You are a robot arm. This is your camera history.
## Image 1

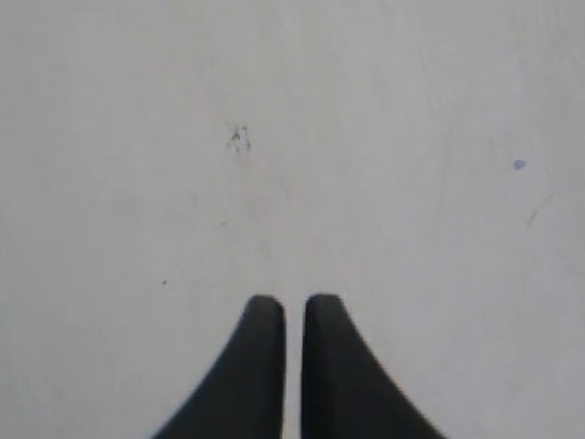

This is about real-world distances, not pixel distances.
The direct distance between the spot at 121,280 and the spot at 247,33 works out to 4.8 inches.
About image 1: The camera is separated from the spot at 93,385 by 12.3 inches.
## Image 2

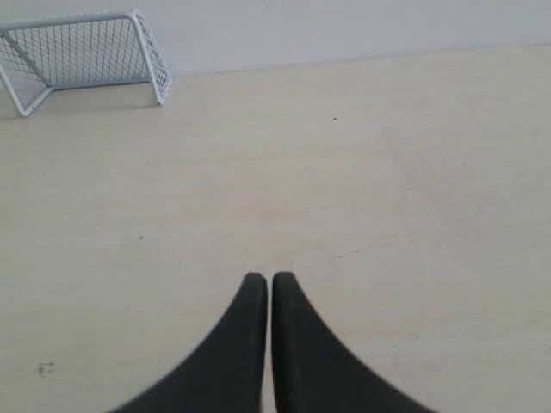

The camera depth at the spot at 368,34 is 24.3 inches.
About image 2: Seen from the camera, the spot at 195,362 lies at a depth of 2.9 inches.
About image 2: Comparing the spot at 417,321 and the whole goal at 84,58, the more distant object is the whole goal at 84,58.
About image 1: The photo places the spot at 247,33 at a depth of 12.0 inches.
